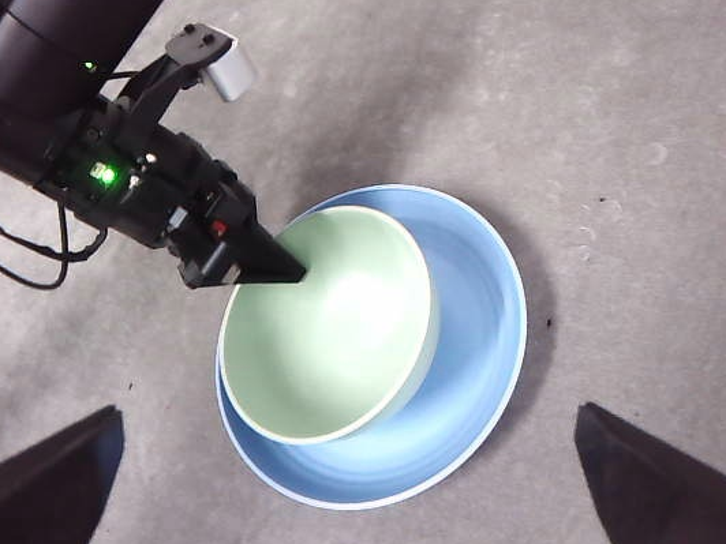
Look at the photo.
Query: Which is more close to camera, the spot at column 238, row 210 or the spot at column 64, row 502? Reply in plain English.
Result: The spot at column 64, row 502 is closer.
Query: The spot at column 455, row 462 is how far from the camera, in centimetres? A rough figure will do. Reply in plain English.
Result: Depth: 31 centimeters.
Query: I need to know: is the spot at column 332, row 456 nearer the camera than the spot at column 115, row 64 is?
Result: no
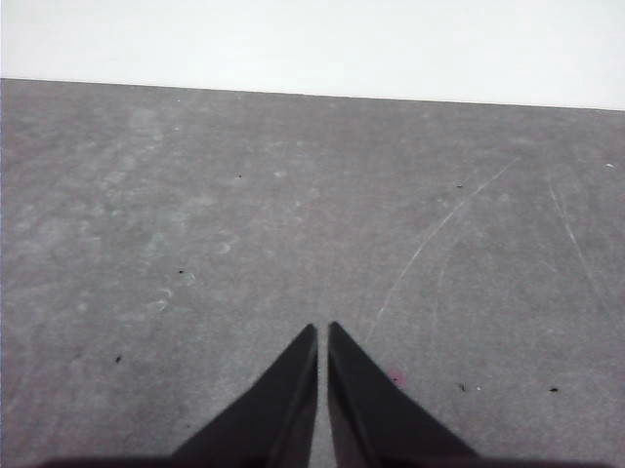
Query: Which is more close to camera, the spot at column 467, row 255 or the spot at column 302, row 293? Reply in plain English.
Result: The spot at column 302, row 293 is closer.
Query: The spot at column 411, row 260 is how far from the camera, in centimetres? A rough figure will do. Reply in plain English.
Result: Depth: 35 centimeters.
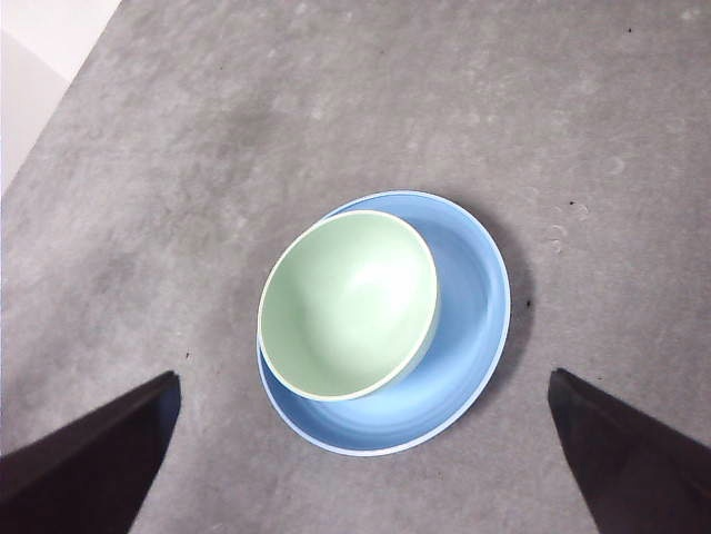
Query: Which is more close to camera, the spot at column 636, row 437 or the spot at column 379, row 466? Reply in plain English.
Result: The spot at column 636, row 437 is closer.
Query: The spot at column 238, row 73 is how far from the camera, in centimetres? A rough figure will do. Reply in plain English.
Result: Depth: 61 centimeters.
